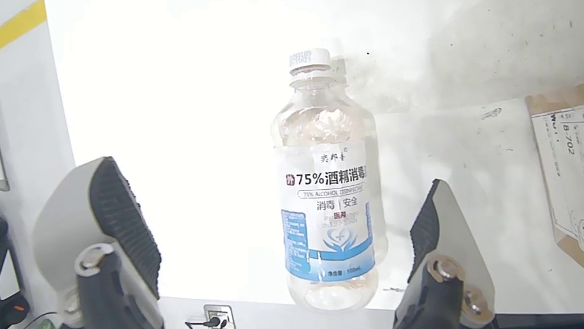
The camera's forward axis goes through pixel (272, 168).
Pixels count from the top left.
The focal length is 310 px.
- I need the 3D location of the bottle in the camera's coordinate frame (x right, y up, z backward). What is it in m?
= 0.029, 0.019, -0.191
